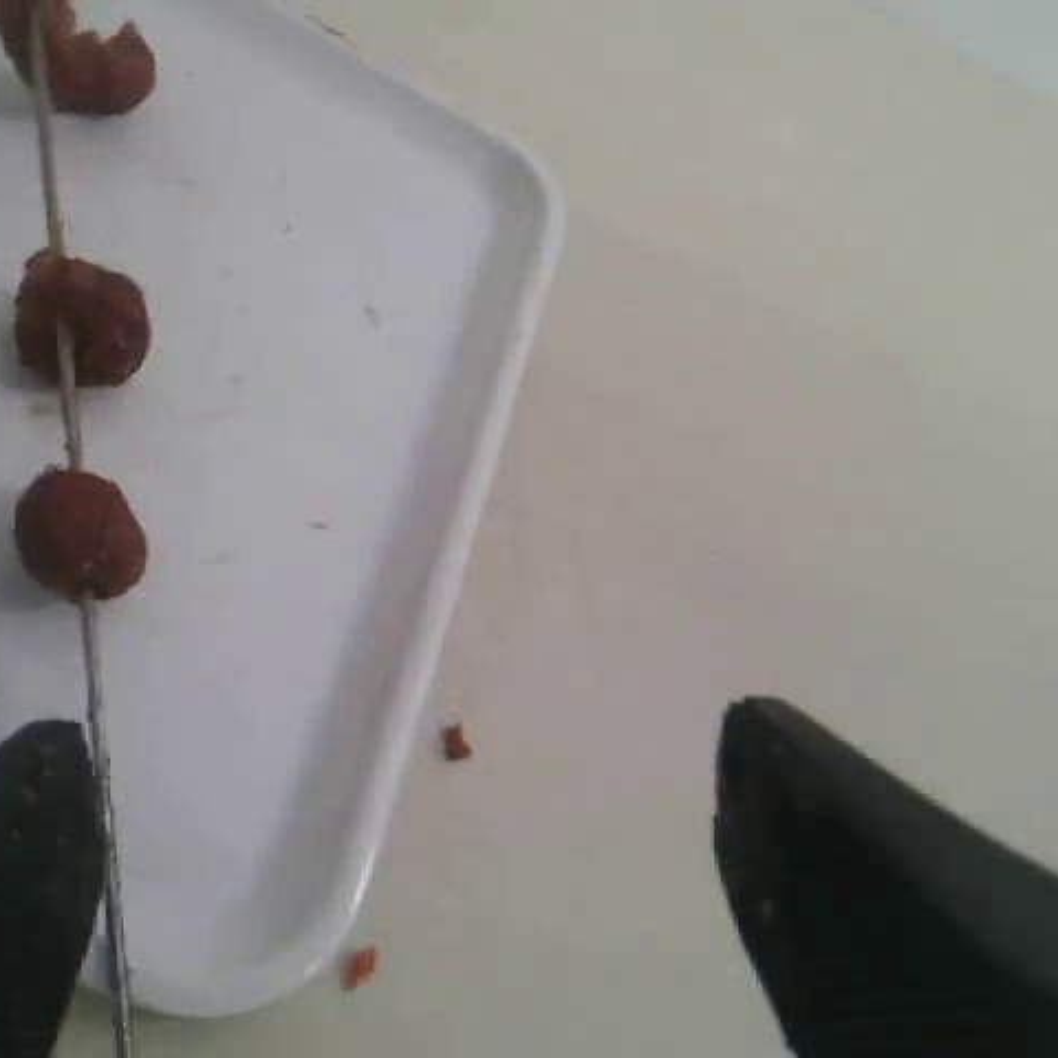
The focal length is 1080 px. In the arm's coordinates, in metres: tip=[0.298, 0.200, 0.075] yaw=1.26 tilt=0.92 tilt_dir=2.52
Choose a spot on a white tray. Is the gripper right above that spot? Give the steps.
White tray: pixel (305, 331)
Going straight down, the gripper lands at: (182, 908)
Offset right in the picture ≈ 0.018 m
Offset up in the picture ≈ 0.137 m
Picture right, in the arm's axes = (cos(yaw), sin(yaw)) = (cos(1.26), sin(1.26)) = (0.306, 0.952)
Picture up, in the arm's axes = (-sin(yaw), cos(yaw)) = (-0.952, 0.306)
Move = offset right * picture right + offset up * picture up = 0.018 * (0.306, 0.952) + 0.137 * (-0.952, 0.306) = (-0.125, 0.059) m
New position = tip + move = (0.298, 0.200) + (-0.125, 0.059) = (0.173, 0.259) m
Length of the move = sqrt((-0.125)^2 + 0.059^2) = 0.138 m
Lined up (within 0.02 m)? 0.138 >= 0.02, so no
